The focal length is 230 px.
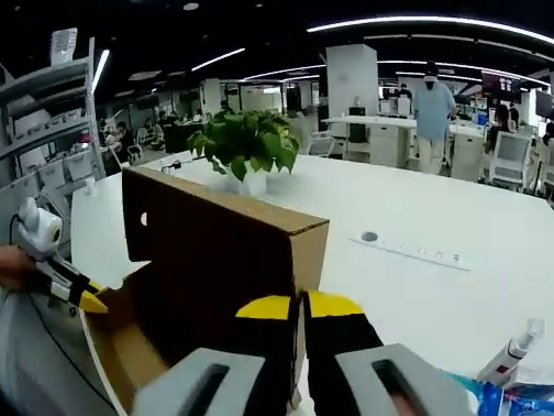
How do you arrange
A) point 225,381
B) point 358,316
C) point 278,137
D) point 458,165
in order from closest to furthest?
point 225,381 → point 358,316 → point 278,137 → point 458,165

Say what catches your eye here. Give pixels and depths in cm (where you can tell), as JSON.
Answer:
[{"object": "small white bottle", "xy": [512, 349]}, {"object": "blue packet", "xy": [512, 398]}, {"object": "potted plant", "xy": [245, 145], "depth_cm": 67.2}, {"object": "power strip", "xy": [408, 250], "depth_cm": 43.9}, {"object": "box", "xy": [221, 250]}]

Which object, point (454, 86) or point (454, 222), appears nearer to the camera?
point (454, 222)

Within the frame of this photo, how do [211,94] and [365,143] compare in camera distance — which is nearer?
[365,143]

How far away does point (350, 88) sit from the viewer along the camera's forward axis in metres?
4.55

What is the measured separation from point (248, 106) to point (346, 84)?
7.972ft

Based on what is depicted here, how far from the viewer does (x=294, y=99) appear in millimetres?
5133

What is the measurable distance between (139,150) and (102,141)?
38.21 inches

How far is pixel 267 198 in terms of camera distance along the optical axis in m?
0.76

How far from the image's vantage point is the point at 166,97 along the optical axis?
4.97 metres

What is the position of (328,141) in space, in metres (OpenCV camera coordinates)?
(0.684, -0.898, 2.989)

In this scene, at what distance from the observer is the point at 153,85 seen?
15.333 feet

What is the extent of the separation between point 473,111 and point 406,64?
6.684 ft

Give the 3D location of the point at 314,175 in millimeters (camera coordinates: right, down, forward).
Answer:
(156, -133, 940)

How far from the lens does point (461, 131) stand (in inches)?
78.93

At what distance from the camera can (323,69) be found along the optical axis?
15.600 feet

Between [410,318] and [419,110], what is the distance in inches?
98.02

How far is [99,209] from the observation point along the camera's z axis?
801 millimetres
